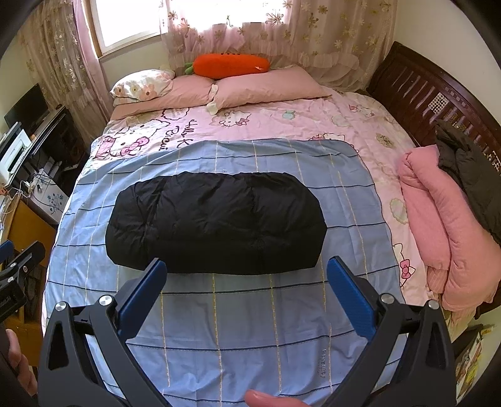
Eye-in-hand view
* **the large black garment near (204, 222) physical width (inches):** 10.0
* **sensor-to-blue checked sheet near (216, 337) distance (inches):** 15.9
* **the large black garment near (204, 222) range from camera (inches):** 16.5
